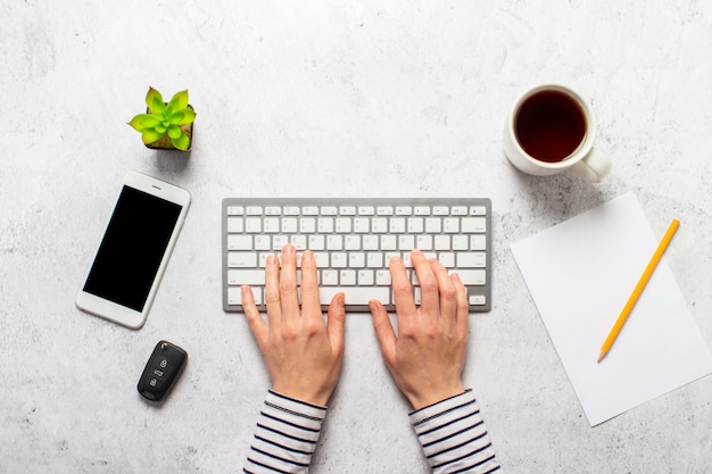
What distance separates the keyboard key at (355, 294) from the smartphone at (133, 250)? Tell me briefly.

About 9.5 inches apart.

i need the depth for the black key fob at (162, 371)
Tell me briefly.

Around 37.6 inches.

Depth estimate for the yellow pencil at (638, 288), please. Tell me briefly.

About 37.7 inches.

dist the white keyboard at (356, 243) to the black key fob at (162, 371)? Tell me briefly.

About 9.7 inches.

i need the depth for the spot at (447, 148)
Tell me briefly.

38.1 inches from the camera.

